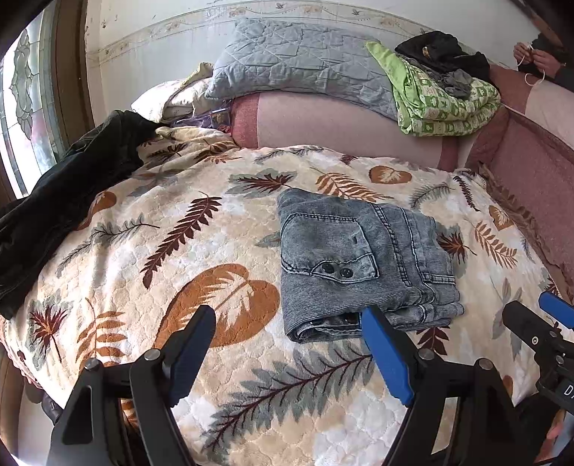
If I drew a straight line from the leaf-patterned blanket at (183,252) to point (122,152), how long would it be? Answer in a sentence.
The vector from the leaf-patterned blanket at (183,252) to point (122,152) has a length of 46.4 cm.
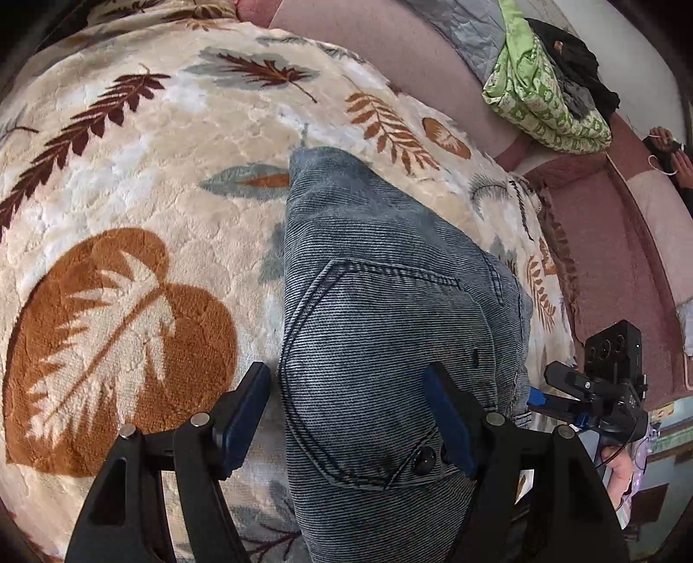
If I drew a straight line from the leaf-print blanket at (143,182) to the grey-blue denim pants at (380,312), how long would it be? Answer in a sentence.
The vector from the leaf-print blanket at (143,182) to the grey-blue denim pants at (380,312) has a length of 15.1 cm.
